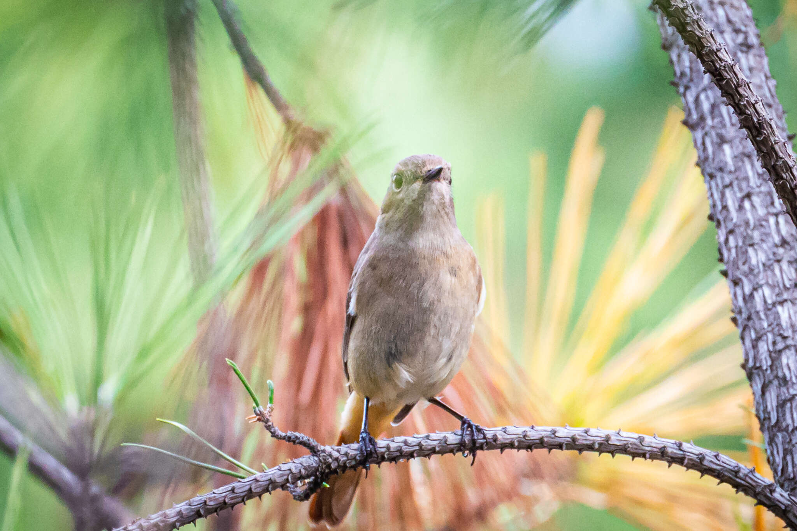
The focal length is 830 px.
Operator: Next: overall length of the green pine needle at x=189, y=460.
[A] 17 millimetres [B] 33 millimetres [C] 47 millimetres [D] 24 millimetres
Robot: [C] 47 millimetres
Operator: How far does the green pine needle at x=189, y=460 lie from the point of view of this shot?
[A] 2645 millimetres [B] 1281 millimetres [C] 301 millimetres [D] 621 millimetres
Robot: [C] 301 millimetres
